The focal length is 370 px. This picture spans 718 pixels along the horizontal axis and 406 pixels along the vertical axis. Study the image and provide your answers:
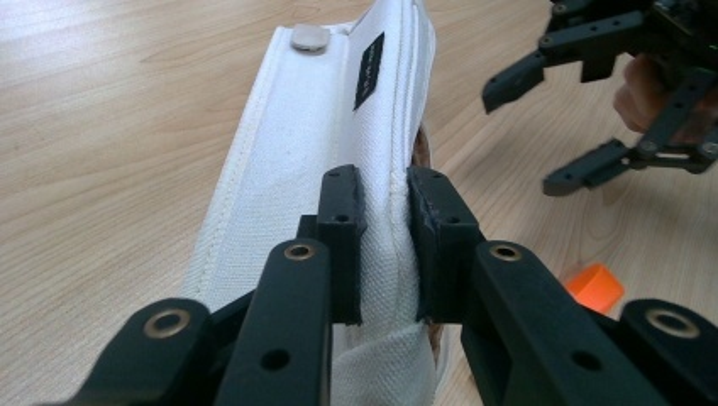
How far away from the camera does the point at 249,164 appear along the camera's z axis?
20.0cm

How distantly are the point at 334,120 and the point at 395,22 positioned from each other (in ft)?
0.210

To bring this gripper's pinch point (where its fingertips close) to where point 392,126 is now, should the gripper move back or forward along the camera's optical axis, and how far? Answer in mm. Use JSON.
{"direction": "forward", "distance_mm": 25}

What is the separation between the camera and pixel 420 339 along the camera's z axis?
0.092m

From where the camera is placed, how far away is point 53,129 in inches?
7.38

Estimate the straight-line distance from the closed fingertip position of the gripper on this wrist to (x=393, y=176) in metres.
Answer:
0.016

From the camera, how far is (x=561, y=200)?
0.877 feet

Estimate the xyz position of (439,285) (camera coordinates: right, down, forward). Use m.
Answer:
(0.019, 0.020, 0.087)

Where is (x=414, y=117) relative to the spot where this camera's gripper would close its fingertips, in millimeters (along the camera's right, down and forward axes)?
(12, -41, 35)

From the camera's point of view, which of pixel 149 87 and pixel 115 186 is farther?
pixel 149 87

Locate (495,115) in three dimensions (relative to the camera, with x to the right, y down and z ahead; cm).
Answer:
(11.4, -7.1, 30.1)

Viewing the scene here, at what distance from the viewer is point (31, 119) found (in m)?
0.187

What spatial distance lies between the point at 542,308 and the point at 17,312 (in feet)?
0.607

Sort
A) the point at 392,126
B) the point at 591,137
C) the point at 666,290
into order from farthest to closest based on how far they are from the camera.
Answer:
the point at 591,137 > the point at 666,290 > the point at 392,126

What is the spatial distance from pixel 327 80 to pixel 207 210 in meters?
0.113

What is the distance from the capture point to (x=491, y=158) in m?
0.271

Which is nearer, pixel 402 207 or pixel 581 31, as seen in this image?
pixel 402 207

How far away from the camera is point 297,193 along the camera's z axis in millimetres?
192

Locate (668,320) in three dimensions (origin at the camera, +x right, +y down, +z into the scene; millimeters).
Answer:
(52, 20, 60)

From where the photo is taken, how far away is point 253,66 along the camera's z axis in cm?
25.3

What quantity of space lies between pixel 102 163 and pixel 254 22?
159 millimetres

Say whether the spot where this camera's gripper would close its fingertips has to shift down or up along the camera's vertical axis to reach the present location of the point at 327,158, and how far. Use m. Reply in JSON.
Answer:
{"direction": "up", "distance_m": 0.031}

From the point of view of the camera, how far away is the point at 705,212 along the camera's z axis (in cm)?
31.0

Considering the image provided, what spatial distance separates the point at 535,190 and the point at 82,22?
12.80 inches

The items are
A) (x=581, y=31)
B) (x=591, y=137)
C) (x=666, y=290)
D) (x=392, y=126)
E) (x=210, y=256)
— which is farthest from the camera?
(x=591, y=137)

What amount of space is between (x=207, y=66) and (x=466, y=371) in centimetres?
23.9

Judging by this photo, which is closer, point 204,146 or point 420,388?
point 420,388
